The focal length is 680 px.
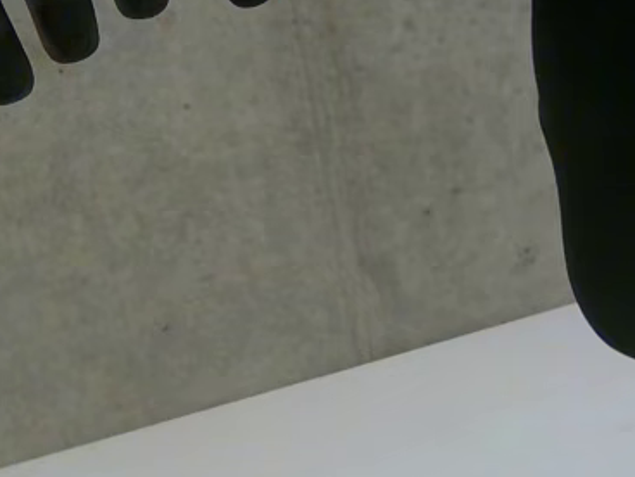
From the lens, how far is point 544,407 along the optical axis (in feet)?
2.009

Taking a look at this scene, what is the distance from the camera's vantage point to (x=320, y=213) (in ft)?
2.372

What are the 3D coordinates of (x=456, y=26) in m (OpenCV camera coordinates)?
(0.146, -0.224, 0.730)

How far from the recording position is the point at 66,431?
68.4cm

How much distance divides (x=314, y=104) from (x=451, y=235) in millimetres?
215

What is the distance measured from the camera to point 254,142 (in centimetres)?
69.0

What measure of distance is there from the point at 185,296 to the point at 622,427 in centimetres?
41.5

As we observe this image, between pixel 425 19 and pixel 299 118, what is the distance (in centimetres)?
16.9

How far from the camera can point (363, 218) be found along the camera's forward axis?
73.8 centimetres

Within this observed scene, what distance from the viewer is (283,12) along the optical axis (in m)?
0.677

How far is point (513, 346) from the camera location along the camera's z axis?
74.5 centimetres

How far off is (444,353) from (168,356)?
30.1 centimetres

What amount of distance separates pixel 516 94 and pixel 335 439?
1.388 ft

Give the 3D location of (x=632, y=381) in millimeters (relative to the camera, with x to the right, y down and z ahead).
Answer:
(281, 128, 627)

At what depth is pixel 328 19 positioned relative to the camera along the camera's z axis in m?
0.691

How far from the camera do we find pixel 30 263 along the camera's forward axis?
0.646 metres

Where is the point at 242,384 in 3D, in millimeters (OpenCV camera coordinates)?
(-82, 159, 731)

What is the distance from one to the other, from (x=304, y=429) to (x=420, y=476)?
141mm
